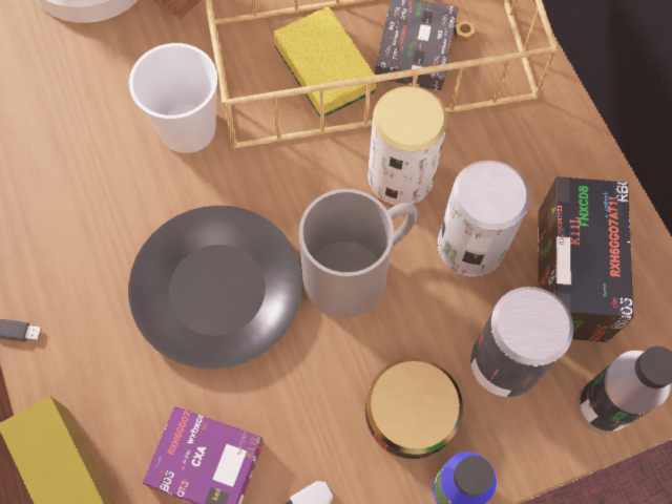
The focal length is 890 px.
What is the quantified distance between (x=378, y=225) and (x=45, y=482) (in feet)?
1.161

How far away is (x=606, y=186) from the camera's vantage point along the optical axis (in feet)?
2.640

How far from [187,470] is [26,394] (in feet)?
0.569

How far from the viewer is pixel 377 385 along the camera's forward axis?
0.778m

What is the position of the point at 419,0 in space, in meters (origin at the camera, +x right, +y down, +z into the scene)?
(0.089, -0.268, 0.943)

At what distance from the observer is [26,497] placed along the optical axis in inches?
46.60

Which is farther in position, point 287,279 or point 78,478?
point 287,279

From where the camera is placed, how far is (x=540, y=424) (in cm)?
80.2

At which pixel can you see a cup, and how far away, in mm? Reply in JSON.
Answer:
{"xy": [175, 92], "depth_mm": 900}

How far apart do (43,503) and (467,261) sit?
0.420m

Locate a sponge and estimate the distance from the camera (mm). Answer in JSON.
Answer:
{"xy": [323, 59], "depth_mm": 913}

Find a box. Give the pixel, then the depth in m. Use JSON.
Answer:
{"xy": [417, 40], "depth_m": 0.924}

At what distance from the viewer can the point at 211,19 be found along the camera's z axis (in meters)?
0.856

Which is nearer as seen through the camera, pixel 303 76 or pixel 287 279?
pixel 287 279

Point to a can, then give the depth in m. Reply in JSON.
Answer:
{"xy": [482, 217], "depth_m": 0.744}

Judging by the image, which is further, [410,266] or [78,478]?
[410,266]

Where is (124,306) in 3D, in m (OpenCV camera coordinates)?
(-0.201, 0.051, 0.841)

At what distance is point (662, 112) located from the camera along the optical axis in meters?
1.288

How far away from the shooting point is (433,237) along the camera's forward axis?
869mm

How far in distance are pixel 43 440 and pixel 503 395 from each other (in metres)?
0.401

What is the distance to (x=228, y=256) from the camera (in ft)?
2.809
